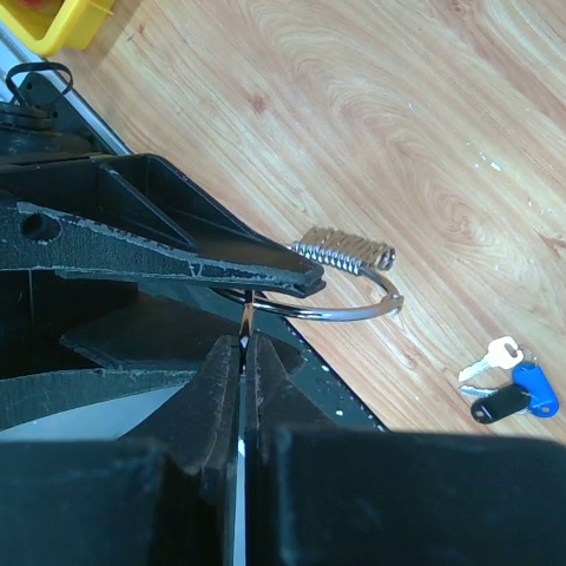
Relative to the end effector, the key at column 498, row 359 falls on the right.
Looking down the gripper's axis, the fingertips are behind the key at column 498, row 359 by 5.2 inches.
